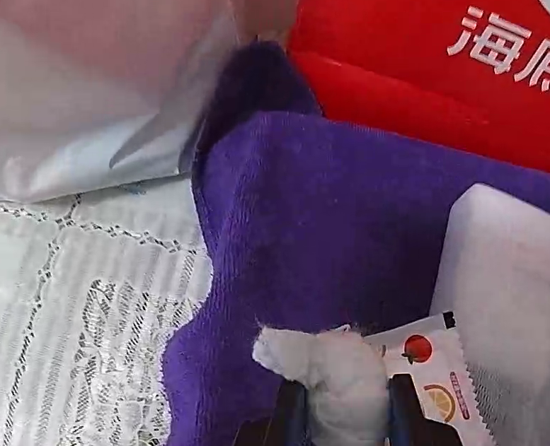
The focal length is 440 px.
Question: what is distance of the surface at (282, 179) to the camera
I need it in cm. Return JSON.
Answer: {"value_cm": 17.3}

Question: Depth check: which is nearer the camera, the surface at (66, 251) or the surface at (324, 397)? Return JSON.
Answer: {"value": "surface at (324, 397)"}

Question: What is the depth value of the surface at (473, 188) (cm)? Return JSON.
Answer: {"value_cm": 17.5}

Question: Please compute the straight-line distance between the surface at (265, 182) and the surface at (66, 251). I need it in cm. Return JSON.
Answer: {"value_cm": 9.4}

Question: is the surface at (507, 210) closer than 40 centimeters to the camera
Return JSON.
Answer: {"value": true}

